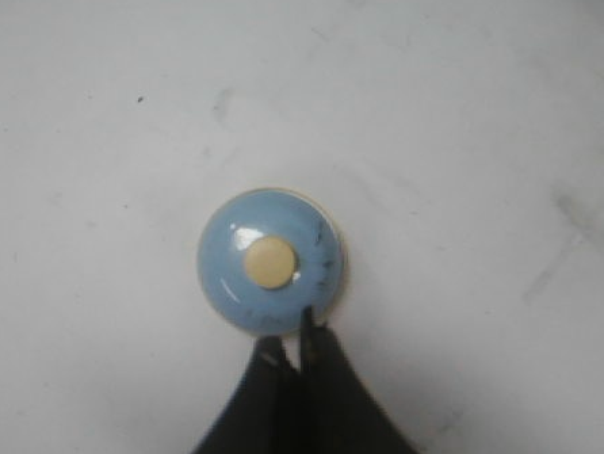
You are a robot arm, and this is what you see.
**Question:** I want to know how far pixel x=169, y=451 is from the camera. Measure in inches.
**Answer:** 11.1 in.

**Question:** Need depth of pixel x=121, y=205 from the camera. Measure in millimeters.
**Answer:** 289 mm.

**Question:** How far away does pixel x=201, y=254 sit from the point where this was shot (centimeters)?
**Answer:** 26.3 cm.

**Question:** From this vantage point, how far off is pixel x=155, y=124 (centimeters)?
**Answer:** 29.2 cm.

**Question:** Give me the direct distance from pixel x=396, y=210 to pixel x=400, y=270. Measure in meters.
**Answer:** 0.026 m.

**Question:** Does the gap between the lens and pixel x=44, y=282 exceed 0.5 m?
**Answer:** No.

